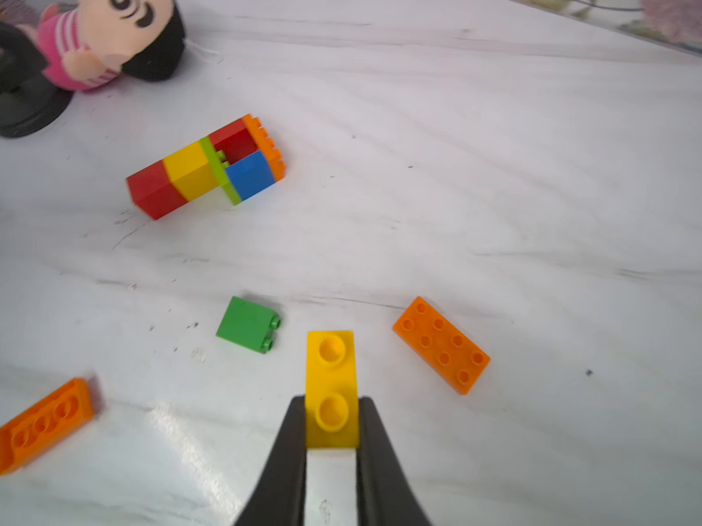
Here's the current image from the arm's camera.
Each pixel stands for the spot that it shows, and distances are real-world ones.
Q: distance between point (x=596, y=370) and point (x=48, y=340)? Answer in a sentence.
Answer: Between point (x=596, y=370) and point (x=48, y=340), the distance is 43.8 cm.
Where along the depth axis is point (x=48, y=340), counting from the camera? Answer in a sentence.
Answer: The distance from the camera to point (x=48, y=340) is 24.0 cm.
Which object lies further away from the lens, point (x=145, y=116) or point (x=652, y=379)? Answer in a sentence.
Answer: In this photo, of point (x=145, y=116) and point (x=652, y=379), the more distant one is point (x=145, y=116).
Could you tell me how far apart point (x=277, y=360) and point (x=145, y=116) really are? Answer in a sentence.
Answer: The segment joining point (x=277, y=360) and point (x=145, y=116) has a length of 32.2 cm.
Measure point (x=652, y=379) to point (x=642, y=485), straight line. Answer in a sentence.
Answer: The straight-line distance between point (x=652, y=379) and point (x=642, y=485) is 6.4 cm.
camera to point (x=642, y=485) distance pls
Answer in a sentence.
Answer: The camera is separated from point (x=642, y=485) by 20.1 cm.
Depth estimate for point (x=20, y=434), please. Answer in a sentence.
Answer: From the lens, point (x=20, y=434) is about 20.7 cm away.
Can you tell how far point (x=277, y=360) is from the camera? Answer in a sentence.
Answer: Point (x=277, y=360) lies at roughly 23.1 cm from the camera.
